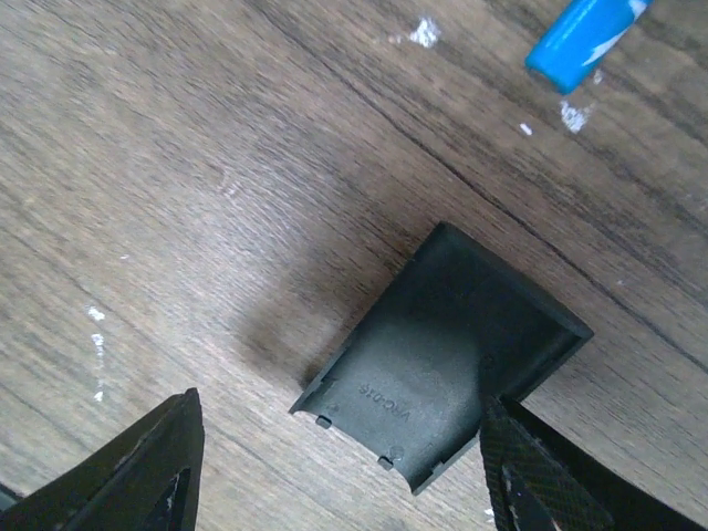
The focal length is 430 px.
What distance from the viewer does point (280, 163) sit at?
3.78 inches

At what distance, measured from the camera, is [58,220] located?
0.112 m

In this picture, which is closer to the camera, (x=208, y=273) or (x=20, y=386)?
(x=208, y=273)

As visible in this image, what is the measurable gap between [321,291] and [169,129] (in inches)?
2.01

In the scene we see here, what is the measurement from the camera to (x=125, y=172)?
104 millimetres

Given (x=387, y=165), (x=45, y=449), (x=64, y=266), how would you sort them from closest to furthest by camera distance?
(x=387, y=165), (x=64, y=266), (x=45, y=449)

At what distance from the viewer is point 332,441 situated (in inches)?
4.70

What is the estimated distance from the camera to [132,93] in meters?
0.097

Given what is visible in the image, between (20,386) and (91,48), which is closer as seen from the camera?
(91,48)

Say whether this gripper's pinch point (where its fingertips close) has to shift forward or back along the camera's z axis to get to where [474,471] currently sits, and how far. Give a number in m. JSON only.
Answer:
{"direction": "forward", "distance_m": 0.019}

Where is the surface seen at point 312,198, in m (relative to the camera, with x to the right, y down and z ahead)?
(-0.009, -0.015, 0.097)

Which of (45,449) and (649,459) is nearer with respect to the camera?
(649,459)

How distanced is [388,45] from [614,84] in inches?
1.69

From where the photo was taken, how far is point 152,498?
73 mm

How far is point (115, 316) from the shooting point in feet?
0.391

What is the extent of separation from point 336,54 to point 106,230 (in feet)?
0.239

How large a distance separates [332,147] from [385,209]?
0.018 meters

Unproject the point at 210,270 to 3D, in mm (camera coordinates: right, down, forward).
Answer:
(-35, 1, 108)

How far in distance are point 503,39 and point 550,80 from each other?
0.043ft

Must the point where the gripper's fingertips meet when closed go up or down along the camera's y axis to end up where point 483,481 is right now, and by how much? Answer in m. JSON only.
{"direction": "down", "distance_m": 0.023}

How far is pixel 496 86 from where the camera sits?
8.3cm

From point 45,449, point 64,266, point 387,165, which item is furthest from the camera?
point 45,449

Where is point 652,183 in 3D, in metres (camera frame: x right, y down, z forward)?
(0.059, -0.016, 0.083)

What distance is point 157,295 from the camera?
0.374 feet

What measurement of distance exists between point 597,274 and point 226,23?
0.308ft

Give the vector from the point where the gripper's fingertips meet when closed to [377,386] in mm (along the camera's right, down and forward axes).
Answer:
(5, -5, 10)

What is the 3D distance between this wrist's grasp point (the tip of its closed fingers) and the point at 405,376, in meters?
0.016
